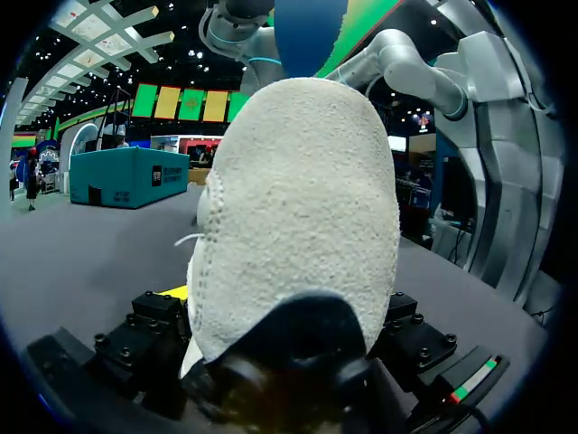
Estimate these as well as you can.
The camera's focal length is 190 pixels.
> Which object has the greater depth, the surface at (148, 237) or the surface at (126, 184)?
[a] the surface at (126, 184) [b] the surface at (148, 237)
a
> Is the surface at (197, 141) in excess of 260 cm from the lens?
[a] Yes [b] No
a
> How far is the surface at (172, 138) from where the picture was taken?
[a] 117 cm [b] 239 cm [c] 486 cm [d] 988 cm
c
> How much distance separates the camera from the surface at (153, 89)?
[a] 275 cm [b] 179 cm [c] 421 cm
c
